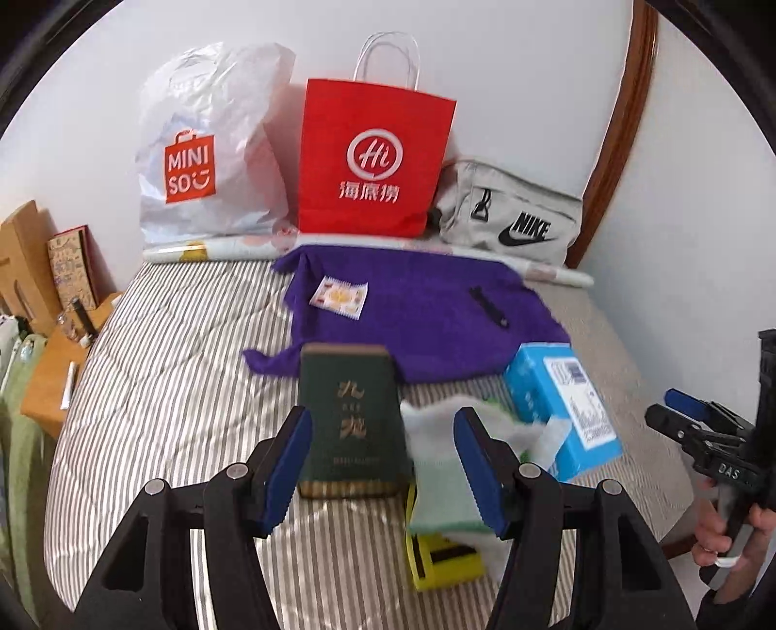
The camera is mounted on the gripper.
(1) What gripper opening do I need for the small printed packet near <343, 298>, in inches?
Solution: 2.5 inches
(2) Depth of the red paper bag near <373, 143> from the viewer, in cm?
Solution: 37.7 centimetres
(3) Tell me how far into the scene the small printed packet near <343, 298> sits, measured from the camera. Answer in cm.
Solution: 37.4 centimetres
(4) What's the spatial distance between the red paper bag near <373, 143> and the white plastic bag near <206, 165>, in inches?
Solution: 9.5 inches
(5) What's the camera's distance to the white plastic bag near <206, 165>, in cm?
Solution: 29.6 centimetres
